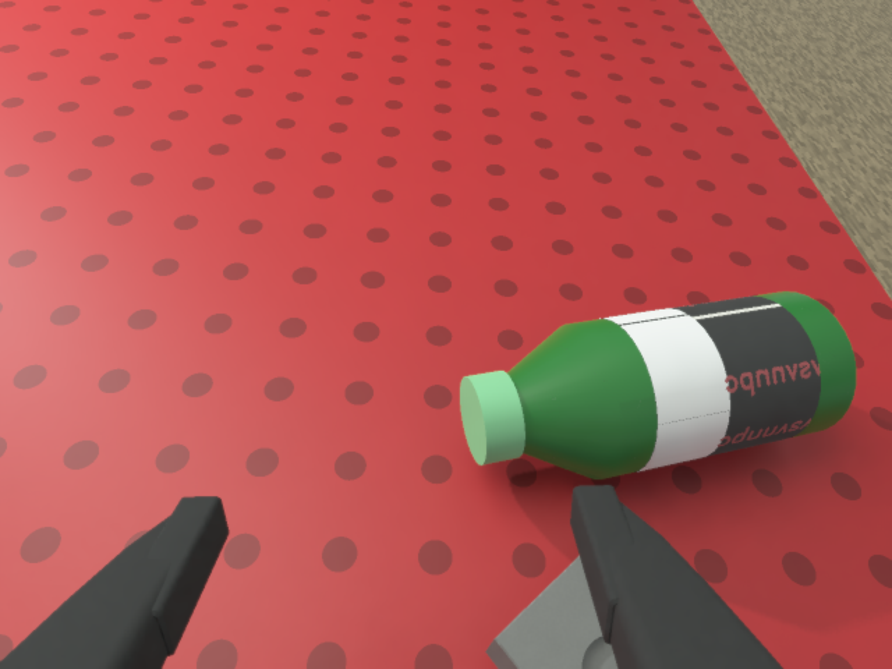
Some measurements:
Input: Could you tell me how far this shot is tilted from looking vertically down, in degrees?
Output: 39
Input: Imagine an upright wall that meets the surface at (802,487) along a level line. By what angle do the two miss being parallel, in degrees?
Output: 90
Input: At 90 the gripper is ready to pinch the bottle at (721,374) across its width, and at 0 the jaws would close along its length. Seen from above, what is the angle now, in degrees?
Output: 13
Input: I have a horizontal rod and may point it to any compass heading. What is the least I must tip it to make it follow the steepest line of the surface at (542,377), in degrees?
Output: 30
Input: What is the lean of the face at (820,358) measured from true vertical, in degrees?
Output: 60
